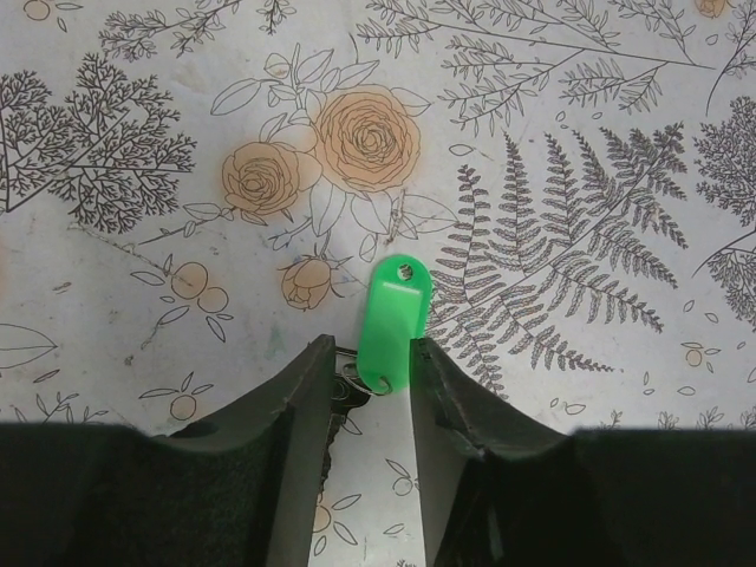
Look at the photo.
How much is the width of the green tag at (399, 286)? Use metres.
0.022 metres.
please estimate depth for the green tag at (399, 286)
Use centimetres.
16.4 centimetres.
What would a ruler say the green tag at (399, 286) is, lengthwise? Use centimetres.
4.9 centimetres.
